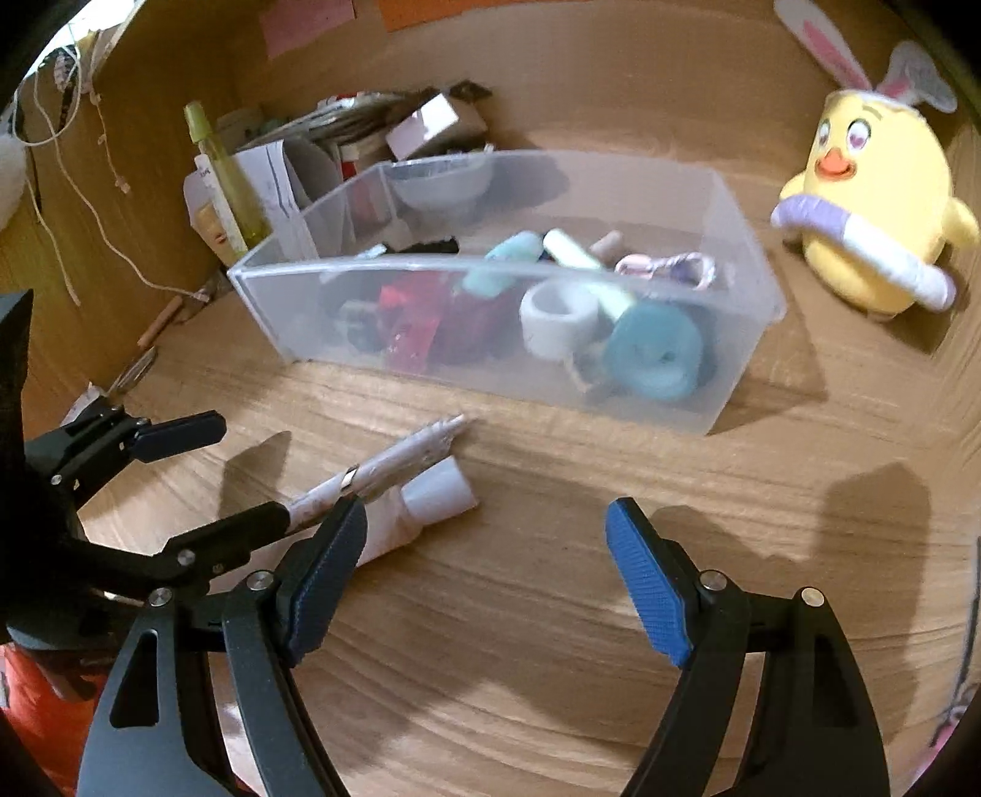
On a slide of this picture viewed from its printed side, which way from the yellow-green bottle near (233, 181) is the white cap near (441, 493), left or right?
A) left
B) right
B

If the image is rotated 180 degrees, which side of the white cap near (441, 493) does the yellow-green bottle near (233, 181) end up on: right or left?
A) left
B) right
B

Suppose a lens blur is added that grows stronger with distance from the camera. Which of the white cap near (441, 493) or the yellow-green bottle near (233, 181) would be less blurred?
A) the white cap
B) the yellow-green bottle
A

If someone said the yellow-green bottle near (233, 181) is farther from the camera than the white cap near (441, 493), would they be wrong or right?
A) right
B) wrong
A

